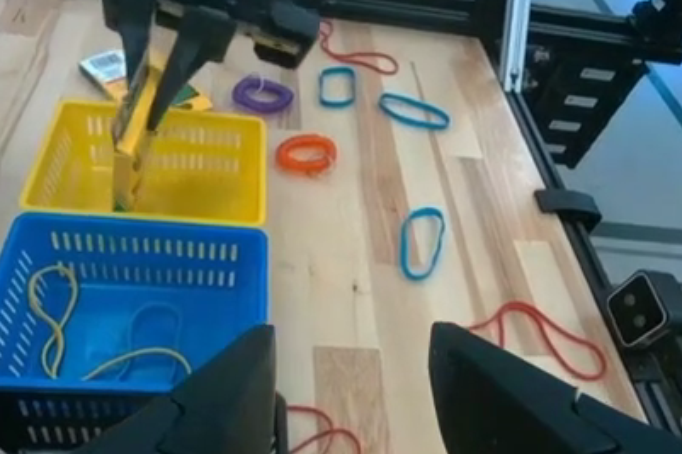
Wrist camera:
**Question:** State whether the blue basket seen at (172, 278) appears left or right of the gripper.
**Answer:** left

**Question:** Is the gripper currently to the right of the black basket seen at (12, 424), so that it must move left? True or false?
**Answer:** true

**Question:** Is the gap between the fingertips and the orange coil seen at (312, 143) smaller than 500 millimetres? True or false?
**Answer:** true

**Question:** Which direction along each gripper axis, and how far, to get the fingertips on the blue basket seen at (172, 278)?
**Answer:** 105 millimetres left; 90 millimetres down; 251 millimetres forward

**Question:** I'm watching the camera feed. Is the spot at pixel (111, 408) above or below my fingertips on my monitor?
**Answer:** below

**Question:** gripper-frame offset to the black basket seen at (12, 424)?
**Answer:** 165 millimetres left; 126 millimetres down; 139 millimetres forward

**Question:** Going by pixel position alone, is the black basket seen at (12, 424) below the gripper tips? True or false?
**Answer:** true

